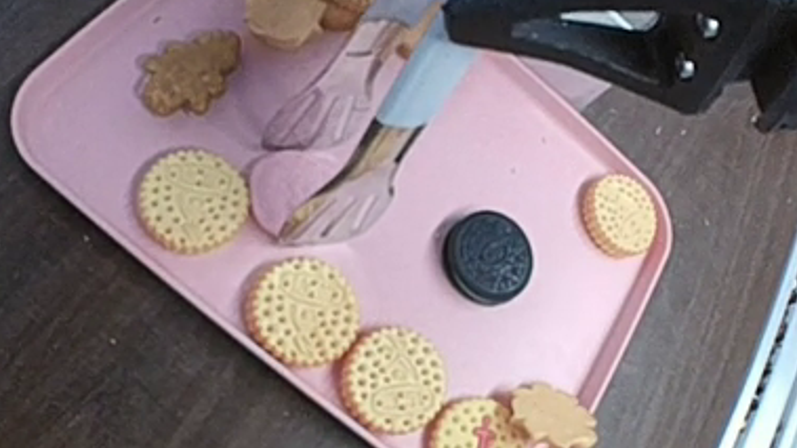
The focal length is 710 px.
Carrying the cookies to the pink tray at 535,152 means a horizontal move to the right in the frame.
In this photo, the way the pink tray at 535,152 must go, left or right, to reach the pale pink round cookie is left.
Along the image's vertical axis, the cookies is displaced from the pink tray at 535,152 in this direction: down.
